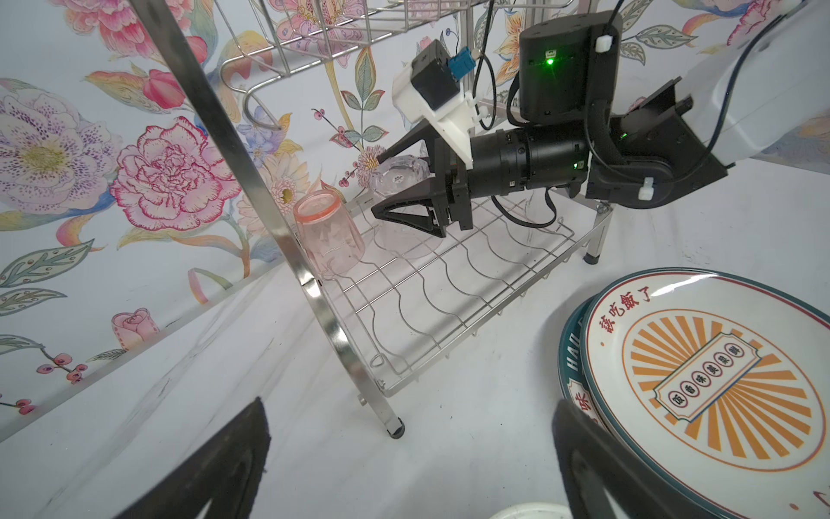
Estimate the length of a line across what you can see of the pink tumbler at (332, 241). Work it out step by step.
True span: about 9.8 cm
Edge pixels: (307, 195), (348, 270)
Span in pixels = sqrt((348 - 307)^2 + (270 - 195)^2) = 85 px
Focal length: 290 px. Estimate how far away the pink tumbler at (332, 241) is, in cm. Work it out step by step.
Distance = focal length * true span / span in pixels = 290 * 9.8 / 85 = 33.4 cm
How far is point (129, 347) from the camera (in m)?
0.436
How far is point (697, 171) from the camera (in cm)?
20.9
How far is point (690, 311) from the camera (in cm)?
28.5
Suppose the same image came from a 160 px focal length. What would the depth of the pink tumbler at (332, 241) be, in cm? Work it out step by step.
Distance = focal length * true span / span in pixels = 160 * 9.8 / 85 = 18.4 cm
